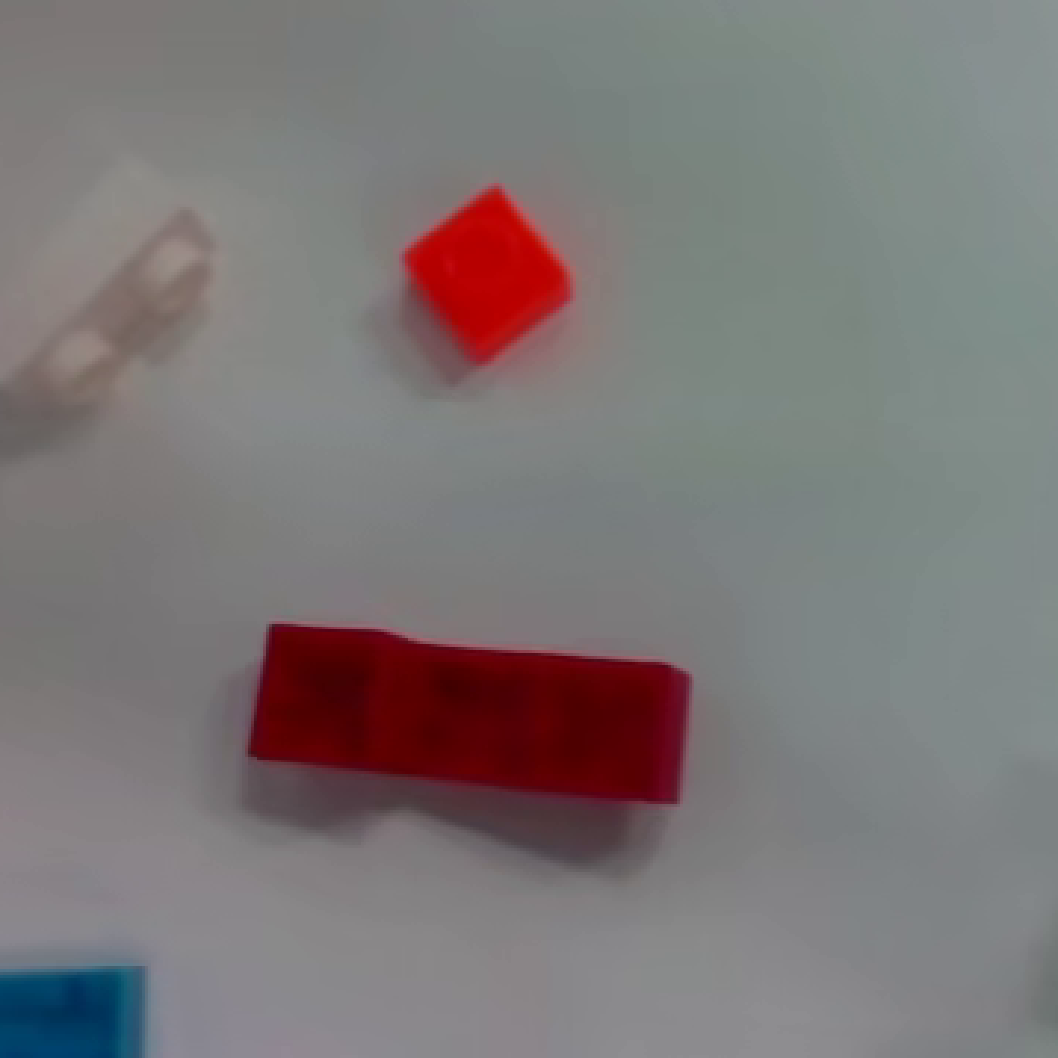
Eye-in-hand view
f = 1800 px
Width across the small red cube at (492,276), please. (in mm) 16 millimetres.
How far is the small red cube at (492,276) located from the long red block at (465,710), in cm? 5.3 centimetres.
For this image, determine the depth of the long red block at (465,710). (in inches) 8.2 inches.
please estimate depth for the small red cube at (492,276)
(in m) 0.222 metres.
